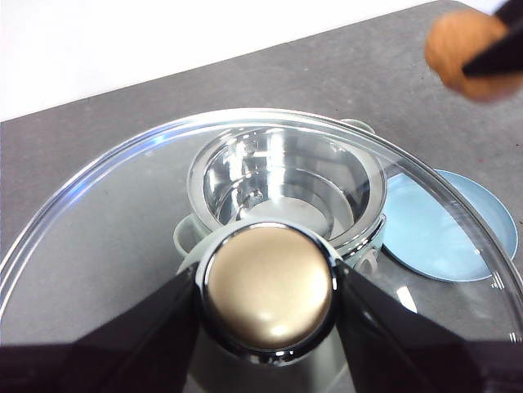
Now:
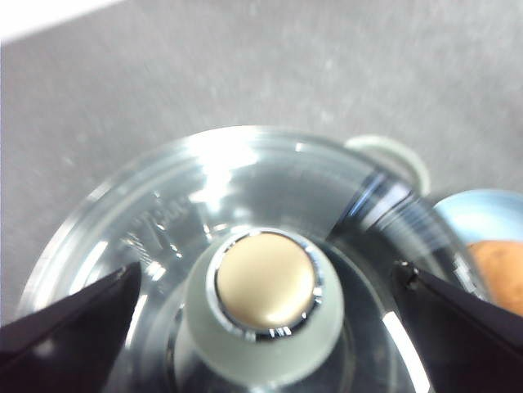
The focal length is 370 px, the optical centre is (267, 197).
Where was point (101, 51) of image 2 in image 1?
[212, 86]
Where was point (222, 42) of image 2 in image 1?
[285, 86]
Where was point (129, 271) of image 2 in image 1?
on the gripper
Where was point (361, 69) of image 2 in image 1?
[372, 107]
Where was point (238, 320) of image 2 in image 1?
moved
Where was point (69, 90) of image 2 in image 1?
[192, 104]
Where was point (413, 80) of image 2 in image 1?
[406, 116]
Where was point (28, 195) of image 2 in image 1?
[166, 152]
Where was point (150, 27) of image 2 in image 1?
[242, 75]
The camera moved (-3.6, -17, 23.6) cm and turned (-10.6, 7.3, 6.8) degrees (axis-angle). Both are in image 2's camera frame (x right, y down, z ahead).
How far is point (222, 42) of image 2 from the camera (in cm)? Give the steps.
In image 1: (285, 86)
Lens distortion: small
Without the rotation = (285, 86) rotated by (10.6, -7.3, -6.8) degrees = (219, 7)
Parallax in y = 7 - 42 = -35 px
Pixels from centre = 7 - 197 = -190 px
Depth = (focal length * move down - pixels from centre * move ahead) / parallax = (370 * (-17) - (-190) * 23.6) / (-35) = (-6290 - (-4484)) / (-35) = -1806 / (-35) = 51.6 cm
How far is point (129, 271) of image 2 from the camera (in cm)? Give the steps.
In image 1: it moves with the camera, so can't triangulate
Depth by eye ~ 12.0 cm
